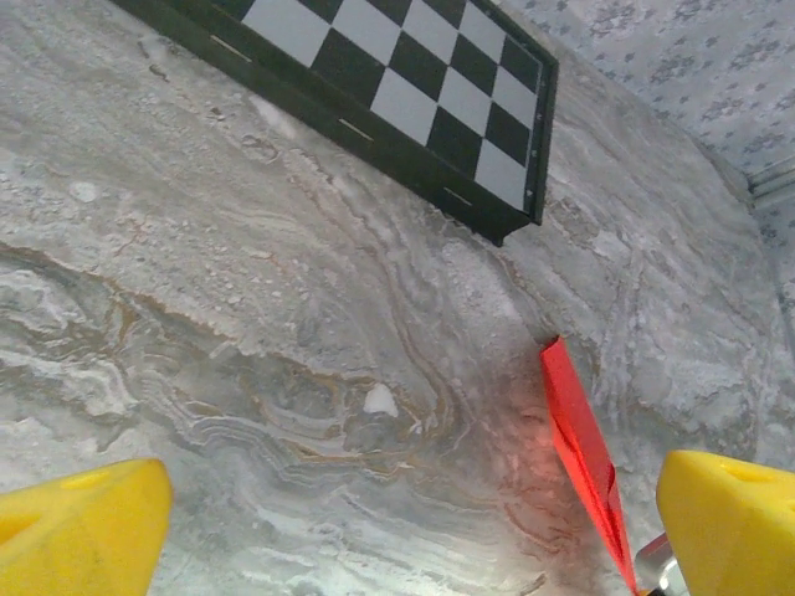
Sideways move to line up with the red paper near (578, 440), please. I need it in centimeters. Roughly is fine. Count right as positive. +11
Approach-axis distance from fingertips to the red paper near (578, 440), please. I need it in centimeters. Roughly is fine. 18
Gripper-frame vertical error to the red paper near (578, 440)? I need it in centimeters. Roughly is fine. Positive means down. +15
